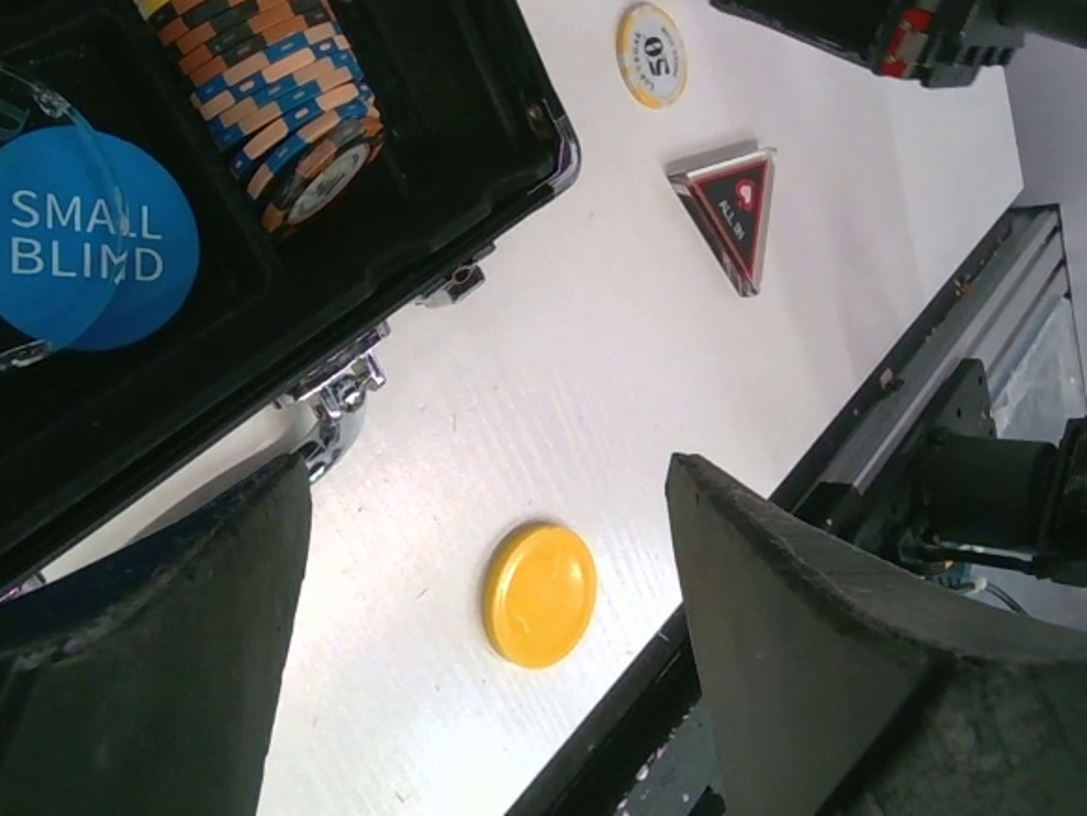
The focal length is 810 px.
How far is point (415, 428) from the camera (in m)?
0.25
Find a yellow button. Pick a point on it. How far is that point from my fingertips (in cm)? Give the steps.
Where the fingertips would meet: pixel (488, 470), depth ~ 14.9 cm
Yellow button: pixel (540, 596), depth ~ 28.1 cm
Ahead = object depth - fingertip depth = 28.1 - 14.9 = 13.2 cm
Right of the fingertips ~ 1.7 cm
Down from the fingertips ~ 6.0 cm
Total distance = sqrt(ahead**2 + right**2 + down**2) = sqrt(13.2**2 + 1.7**2 + 6.0**2) = 14.6 cm
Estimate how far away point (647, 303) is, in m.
0.32
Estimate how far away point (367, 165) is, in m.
0.21
